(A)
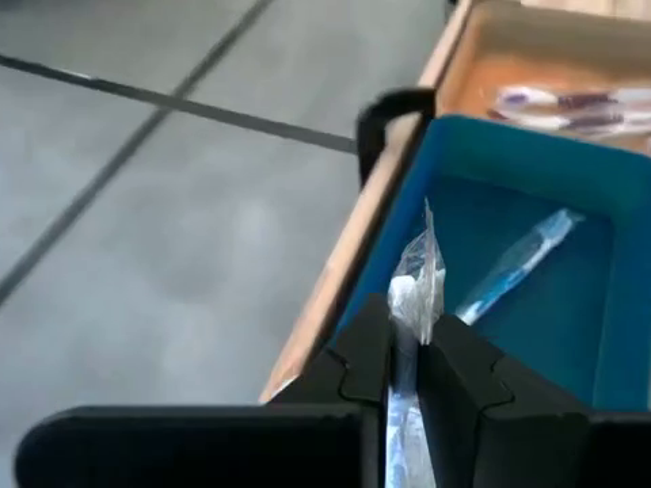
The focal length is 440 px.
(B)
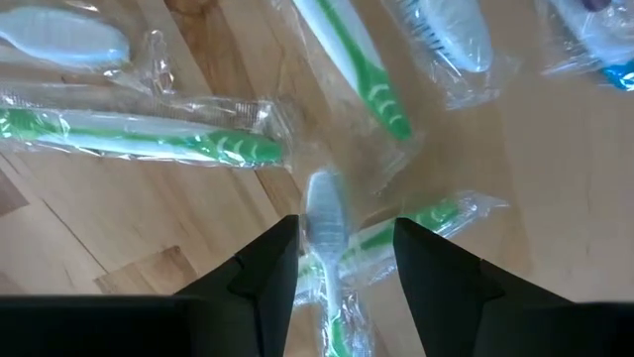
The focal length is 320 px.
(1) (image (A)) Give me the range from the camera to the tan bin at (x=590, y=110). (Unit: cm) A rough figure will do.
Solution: Depth: 42 centimeters.
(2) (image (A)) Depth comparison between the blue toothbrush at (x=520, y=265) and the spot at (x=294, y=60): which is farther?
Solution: The farther one is the spot at (x=294, y=60).
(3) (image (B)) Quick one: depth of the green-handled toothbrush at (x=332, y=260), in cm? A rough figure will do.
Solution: The depth is 12 centimeters.
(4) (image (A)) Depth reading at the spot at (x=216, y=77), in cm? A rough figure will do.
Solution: The spot at (x=216, y=77) sits about 202 centimeters away.
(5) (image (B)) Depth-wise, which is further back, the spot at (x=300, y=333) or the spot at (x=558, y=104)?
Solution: The spot at (x=300, y=333), it's more distant.
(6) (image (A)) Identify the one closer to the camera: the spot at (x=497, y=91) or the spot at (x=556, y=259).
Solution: The spot at (x=556, y=259), it seems.
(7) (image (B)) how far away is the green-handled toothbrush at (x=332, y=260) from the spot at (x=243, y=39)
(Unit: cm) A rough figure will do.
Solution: About 8 centimeters, straight-line.
